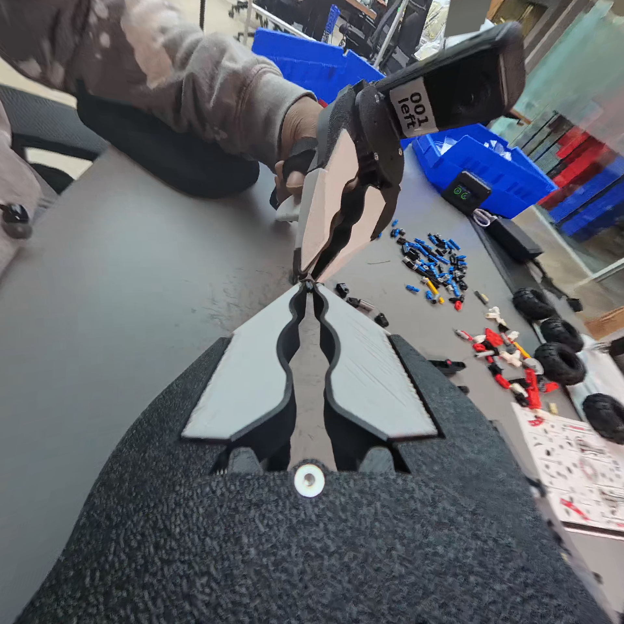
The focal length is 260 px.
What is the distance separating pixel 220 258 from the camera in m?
0.242

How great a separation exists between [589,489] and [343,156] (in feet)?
1.246

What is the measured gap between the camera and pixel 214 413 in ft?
0.225

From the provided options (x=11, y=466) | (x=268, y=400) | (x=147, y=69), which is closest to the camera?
(x=268, y=400)

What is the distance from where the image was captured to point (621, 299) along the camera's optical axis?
303.3 cm

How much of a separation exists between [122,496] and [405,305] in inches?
11.79

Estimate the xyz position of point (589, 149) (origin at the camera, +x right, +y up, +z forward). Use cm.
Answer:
(390.7, 229.6, 368.7)

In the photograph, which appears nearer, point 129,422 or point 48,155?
point 129,422

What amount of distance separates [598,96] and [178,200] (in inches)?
231.97

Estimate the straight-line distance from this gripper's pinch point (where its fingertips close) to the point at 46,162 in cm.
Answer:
46.2

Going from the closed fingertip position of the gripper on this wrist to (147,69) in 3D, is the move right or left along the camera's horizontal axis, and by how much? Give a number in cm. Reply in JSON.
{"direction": "left", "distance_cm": 15.4}

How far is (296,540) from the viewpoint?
44mm

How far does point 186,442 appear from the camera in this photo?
63 millimetres

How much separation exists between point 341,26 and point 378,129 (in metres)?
4.210

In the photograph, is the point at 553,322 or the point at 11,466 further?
the point at 553,322

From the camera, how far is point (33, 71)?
0.828ft

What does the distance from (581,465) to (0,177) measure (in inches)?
21.63

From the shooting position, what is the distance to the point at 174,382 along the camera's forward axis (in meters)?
0.078

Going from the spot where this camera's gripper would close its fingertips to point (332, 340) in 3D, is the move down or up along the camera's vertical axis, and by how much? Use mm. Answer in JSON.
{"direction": "down", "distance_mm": 25}

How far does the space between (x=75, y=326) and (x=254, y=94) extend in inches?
9.49

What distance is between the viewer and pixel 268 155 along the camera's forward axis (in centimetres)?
26.3

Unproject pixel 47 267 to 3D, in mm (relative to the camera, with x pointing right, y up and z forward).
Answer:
(-180, 30, 179)

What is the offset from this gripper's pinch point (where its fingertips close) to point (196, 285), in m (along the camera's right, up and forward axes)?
(-0.096, 0.007, 0.063)

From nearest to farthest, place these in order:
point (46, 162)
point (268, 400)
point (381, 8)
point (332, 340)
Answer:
point (268, 400) → point (332, 340) → point (46, 162) → point (381, 8)

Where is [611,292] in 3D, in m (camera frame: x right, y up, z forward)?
(3.506, 0.234, 3.062)

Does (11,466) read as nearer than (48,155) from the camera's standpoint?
Yes

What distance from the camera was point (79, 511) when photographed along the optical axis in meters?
0.124
